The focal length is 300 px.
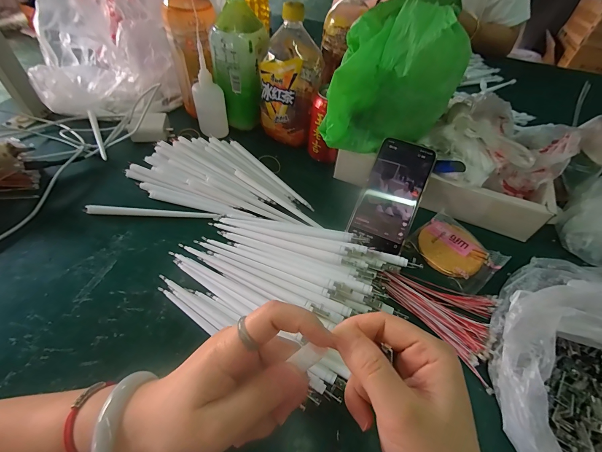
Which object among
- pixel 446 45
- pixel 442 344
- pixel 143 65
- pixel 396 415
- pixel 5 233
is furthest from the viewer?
pixel 143 65

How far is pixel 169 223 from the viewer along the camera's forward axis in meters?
0.417

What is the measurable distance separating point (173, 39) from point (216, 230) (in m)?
0.329

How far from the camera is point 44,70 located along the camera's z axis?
49.9 centimetres

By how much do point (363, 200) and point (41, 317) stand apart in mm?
402

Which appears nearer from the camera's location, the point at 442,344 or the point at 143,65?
the point at 442,344

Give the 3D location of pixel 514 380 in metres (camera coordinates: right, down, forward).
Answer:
(0.198, 0.143, 0.275)

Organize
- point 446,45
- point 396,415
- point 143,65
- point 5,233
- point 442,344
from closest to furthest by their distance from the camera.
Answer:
point 396,415, point 442,344, point 446,45, point 5,233, point 143,65

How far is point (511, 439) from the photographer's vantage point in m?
0.270

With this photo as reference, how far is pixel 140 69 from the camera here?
0.534 meters

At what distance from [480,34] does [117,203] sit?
1074 millimetres

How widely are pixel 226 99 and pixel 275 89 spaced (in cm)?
9.9

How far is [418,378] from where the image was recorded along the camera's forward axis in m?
0.160

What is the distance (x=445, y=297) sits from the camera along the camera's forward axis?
0.360 meters

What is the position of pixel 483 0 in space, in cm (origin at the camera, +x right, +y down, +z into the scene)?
(51.3, -63.4, 83.5)

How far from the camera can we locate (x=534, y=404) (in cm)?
26.3

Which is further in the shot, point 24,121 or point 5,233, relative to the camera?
point 24,121

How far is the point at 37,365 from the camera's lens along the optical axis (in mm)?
291

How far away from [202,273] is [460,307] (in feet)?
1.034

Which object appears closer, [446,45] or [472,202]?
[446,45]

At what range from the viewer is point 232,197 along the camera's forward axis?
43.8cm

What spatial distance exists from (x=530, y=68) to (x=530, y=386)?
1.183m

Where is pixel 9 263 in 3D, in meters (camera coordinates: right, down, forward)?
(-0.354, 0.046, 0.361)
